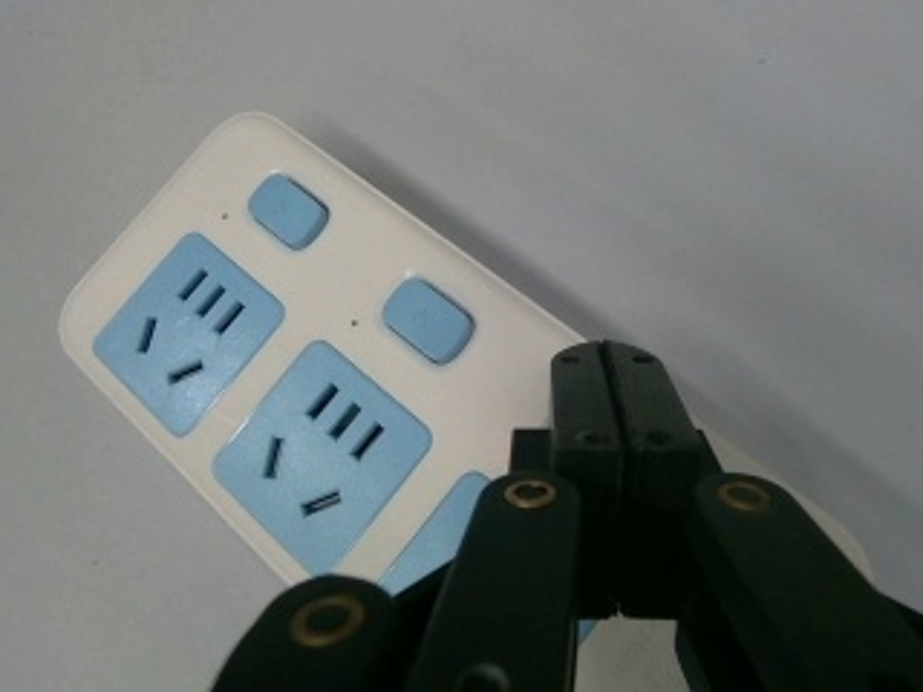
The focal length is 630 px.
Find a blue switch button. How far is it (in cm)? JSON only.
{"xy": [428, 321], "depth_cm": 12.2}
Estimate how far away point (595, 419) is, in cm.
7.9
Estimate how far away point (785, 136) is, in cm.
14.9
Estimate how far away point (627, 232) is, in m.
0.15
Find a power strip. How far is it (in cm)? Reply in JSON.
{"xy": [310, 347], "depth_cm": 12.6}
